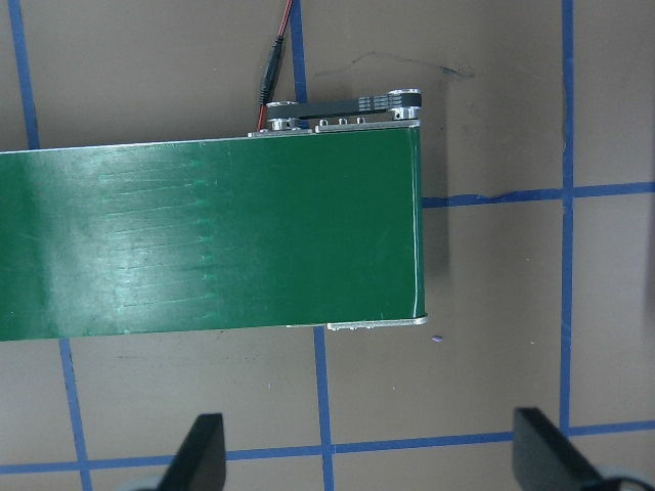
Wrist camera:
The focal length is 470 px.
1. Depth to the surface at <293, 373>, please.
About 461 mm from the camera.
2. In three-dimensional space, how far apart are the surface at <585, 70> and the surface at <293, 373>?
Roughly 388 mm.
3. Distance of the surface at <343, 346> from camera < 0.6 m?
yes
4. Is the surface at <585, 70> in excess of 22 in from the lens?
no
